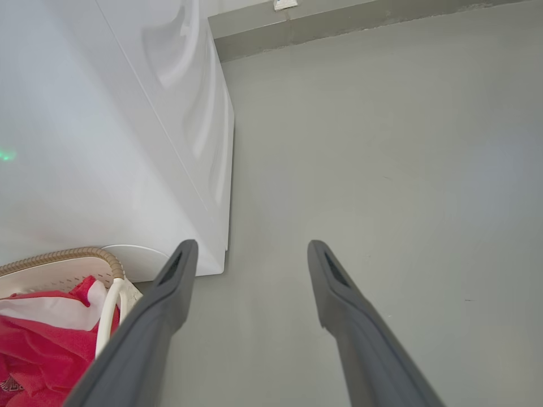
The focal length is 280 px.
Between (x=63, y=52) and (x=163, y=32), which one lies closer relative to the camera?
(x=63, y=52)

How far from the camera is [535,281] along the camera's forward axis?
0.337 meters

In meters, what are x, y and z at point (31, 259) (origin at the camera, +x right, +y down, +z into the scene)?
(-0.304, 0.071, 0.320)

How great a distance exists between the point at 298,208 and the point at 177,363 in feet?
0.964

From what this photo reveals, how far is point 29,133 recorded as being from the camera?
0.197 m

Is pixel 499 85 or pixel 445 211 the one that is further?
pixel 499 85

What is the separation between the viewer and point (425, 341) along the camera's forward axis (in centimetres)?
31.3

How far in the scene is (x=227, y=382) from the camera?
314 millimetres

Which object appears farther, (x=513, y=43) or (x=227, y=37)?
(x=227, y=37)

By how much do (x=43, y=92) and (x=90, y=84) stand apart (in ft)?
0.114

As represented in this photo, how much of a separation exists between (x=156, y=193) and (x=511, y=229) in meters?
0.448

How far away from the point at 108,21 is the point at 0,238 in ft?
0.934

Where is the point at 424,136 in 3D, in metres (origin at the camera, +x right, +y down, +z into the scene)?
(0.274, -0.119, 0.535)

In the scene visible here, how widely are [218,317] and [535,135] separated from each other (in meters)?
0.583

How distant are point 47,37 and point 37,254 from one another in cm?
29.0

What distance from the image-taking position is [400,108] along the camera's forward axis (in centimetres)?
60.0

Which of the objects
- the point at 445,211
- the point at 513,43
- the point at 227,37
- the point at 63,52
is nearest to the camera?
the point at 63,52

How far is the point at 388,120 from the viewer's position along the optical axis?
1.912ft

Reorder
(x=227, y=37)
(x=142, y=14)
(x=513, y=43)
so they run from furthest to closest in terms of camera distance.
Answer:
(x=227, y=37) > (x=513, y=43) > (x=142, y=14)

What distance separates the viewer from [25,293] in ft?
1.096

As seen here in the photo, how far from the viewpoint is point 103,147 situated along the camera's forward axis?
8.36 inches

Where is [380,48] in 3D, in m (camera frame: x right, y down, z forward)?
(0.283, -0.402, 0.780)

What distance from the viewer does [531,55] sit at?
0.638 meters
